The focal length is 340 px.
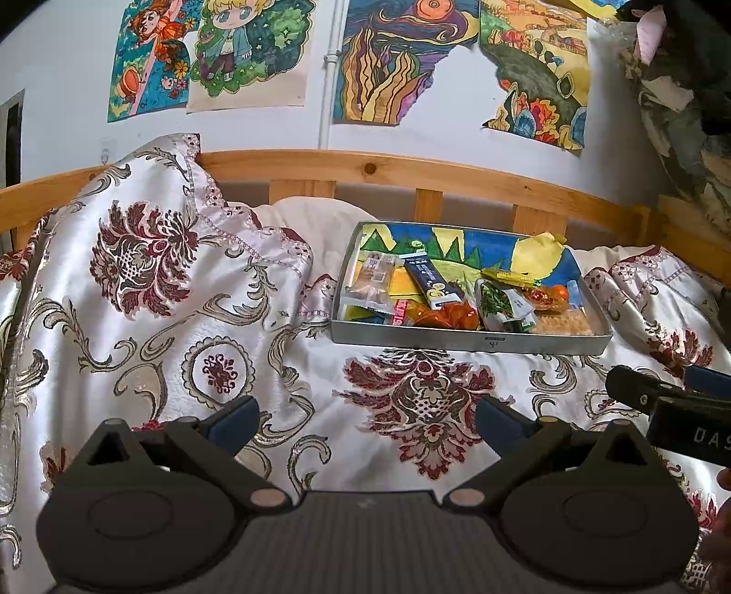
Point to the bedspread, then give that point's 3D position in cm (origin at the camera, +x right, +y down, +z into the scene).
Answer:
[192,320], at (-16.4, 0.3, 28.8)

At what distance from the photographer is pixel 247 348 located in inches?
12.10

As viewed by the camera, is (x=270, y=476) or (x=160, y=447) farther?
(x=270, y=476)

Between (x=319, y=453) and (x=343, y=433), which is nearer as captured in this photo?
(x=319, y=453)

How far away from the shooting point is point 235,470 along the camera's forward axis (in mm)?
68

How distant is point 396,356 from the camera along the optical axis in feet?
1.162

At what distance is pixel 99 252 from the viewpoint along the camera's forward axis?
0.867 feet

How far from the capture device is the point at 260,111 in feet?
1.802

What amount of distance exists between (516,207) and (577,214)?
14.0 cm

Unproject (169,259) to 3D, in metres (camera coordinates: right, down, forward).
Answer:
(-0.235, -0.069, 0.349)

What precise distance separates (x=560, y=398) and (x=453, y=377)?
115 millimetres

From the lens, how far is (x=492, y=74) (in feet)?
1.664

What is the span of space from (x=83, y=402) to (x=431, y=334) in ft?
1.121

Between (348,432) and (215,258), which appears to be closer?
(348,432)

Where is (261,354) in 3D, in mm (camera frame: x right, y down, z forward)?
(-102, 35, 312)

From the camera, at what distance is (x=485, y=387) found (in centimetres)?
32.1

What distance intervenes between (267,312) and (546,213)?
20.75 inches

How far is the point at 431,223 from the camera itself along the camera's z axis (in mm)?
579
